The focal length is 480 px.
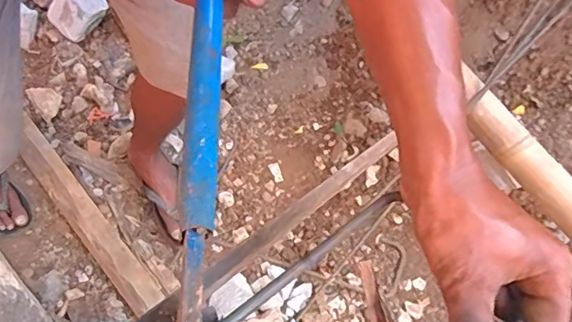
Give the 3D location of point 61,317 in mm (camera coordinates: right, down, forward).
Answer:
(-470, 329, 932)

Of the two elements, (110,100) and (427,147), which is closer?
(427,147)

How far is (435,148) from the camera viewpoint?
32.5 centimetres

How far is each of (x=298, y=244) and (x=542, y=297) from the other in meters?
0.759

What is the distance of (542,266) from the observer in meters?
0.322

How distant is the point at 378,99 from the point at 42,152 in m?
0.785

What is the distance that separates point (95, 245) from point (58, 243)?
0.112 meters

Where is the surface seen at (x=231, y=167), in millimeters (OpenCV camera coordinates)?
(-131, 17, 1126)

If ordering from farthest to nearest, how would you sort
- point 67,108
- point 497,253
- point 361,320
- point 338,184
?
1. point 67,108
2. point 361,320
3. point 338,184
4. point 497,253

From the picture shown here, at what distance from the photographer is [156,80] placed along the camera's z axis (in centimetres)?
64.4

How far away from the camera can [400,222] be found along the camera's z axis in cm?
109.5

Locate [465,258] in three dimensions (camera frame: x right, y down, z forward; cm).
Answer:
(10.6, 6.0, 31.6)

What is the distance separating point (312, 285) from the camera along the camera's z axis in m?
1.026

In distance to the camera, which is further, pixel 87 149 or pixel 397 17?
pixel 87 149

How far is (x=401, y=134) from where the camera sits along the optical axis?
1.111 ft

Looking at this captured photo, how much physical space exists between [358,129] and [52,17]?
82.9 cm

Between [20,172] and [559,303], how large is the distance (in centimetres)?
107.3

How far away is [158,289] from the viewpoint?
96.3 centimetres

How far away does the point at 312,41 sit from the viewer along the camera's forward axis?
1173 mm

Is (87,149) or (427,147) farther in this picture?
(87,149)

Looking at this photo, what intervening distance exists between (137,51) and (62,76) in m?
0.654

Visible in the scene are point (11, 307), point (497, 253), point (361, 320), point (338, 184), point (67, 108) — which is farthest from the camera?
point (67, 108)

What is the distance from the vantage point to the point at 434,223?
32.5 centimetres
